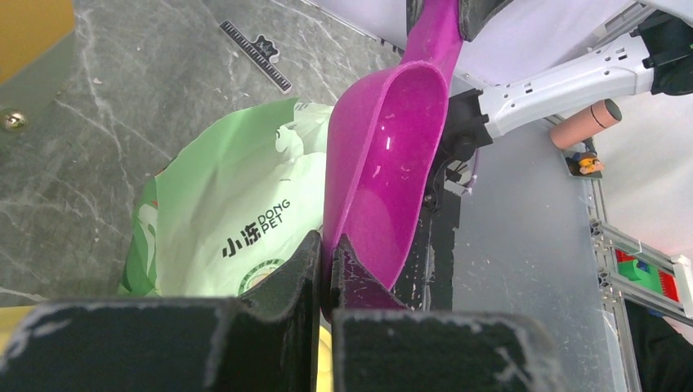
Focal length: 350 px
In the photo, is the scoop at (391, 109) right or left of the bag at (227, 212)?
right
Does forward motion of 40 mm put the gripper's fingertips on the near side of the point level with the scoop at (391, 109)?
Yes.
In image coordinates, must the scoop at (391, 109) move up or down to reach the bag at (227, 212)?
down
